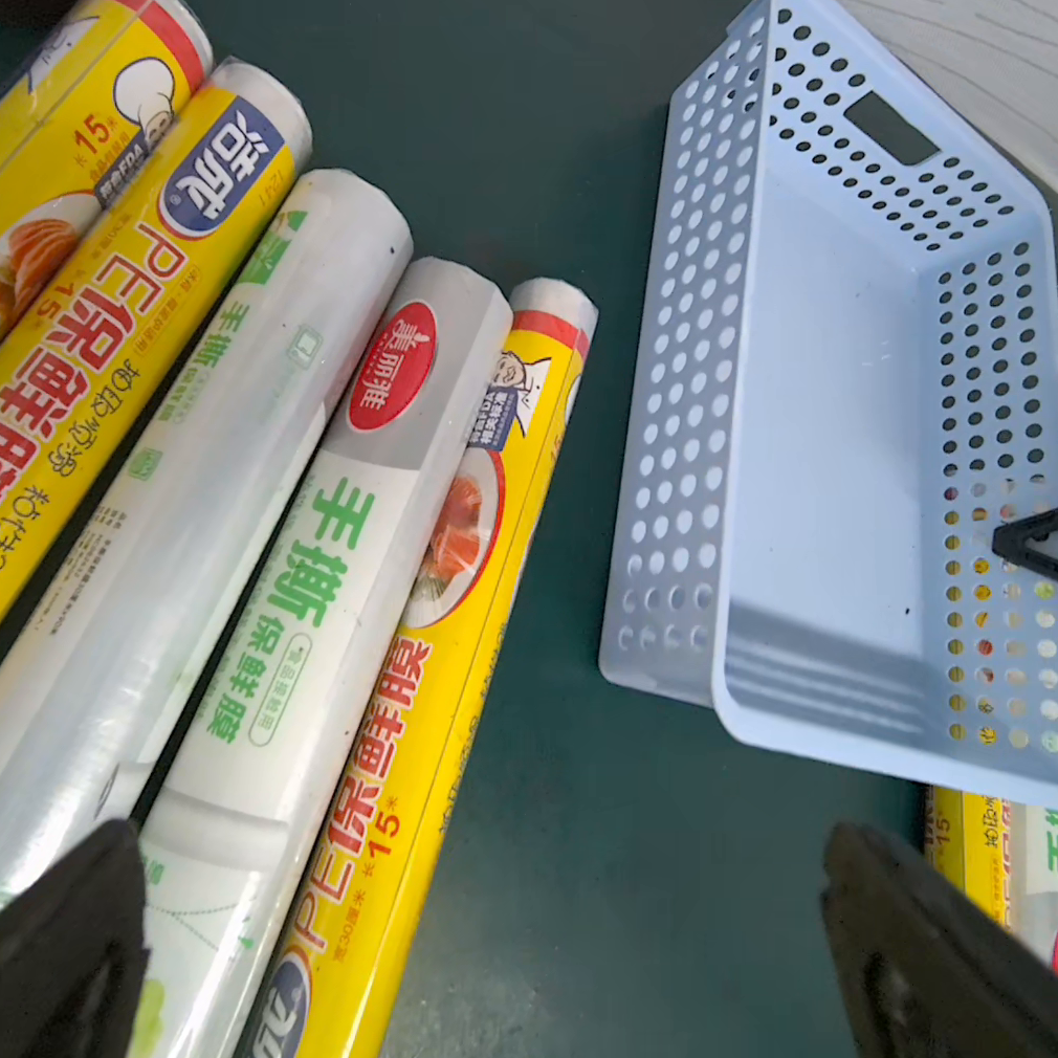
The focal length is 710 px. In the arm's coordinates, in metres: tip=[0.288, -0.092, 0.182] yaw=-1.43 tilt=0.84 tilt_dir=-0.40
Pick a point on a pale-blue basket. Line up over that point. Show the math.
Pale-blue basket: pixel (830, 423)
Going straight down, the gripper lands at: (272, 746)
Gap right in the image ≈ 0.325 m
Gap up in the image ≈ 0.146 m
Image right, in the arm's axes = (cos(yaw), sin(yaw)) = (cos(-1.43), sin(-1.43)) = (0.140, -0.990)
Image up, in the arm's axes = (-sin(yaw), cos(yaw)) = (0.990, 0.140)
Move = gap right * image right + gap up * image up = 0.325 * (0.140, -0.990) + 0.146 * (0.990, 0.140) = (0.190, -0.301) m
New position = tip + move = (0.288, -0.092) + (0.190, -0.301) = (0.478, -0.393) m
Distance to move = sqrt(0.190^2 + (-0.301)^2) = 0.356 m
Lined up before the move (within 0.02 m)? 0.356 >= 0.02, so no
